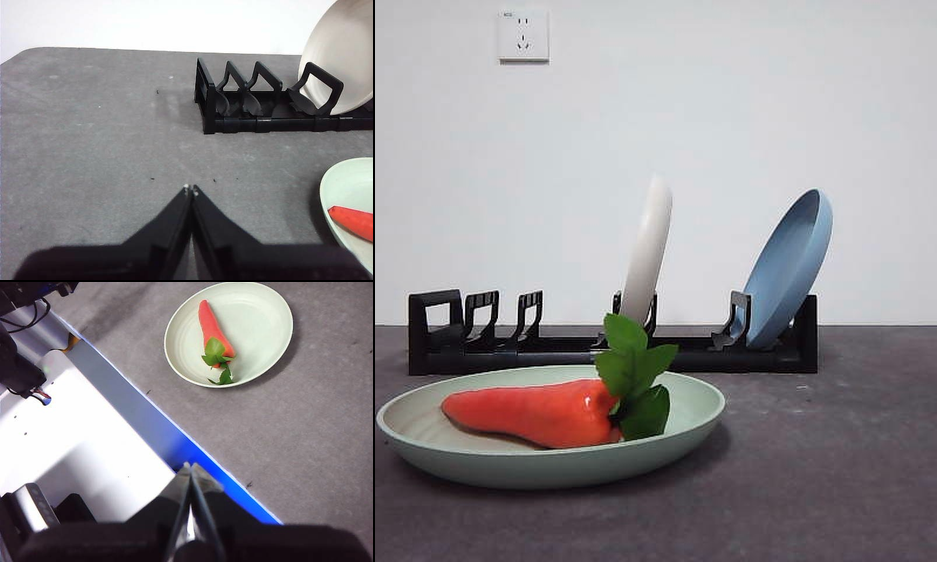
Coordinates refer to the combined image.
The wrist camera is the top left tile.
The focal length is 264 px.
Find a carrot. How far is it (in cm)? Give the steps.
Pixel: (354, 221)
Edges: (349, 231), (353, 209)
Apparent size = sqrt((353 - 349)^2 + (231 - 209)^2) = 22 px
Physical size ≈ 2.2 cm
Depth = focal length * physical size / apparent size = 264 * 2.2 / 22 = 26.4 cm
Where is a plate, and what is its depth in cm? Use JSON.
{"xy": [349, 193], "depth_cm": 29.9}
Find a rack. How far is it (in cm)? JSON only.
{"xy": [262, 110], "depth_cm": 42.6}
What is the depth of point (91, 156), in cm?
33.9
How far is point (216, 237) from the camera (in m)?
0.08
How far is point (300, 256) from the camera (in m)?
0.05
